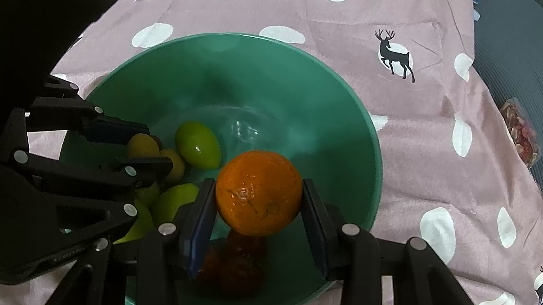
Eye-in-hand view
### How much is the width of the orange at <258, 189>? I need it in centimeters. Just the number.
3.9

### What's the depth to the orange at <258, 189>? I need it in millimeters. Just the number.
95

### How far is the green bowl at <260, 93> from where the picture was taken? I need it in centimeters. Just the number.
21.3

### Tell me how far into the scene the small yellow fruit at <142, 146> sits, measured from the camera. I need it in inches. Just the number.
5.7

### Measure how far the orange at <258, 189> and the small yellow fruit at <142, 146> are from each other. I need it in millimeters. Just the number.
95

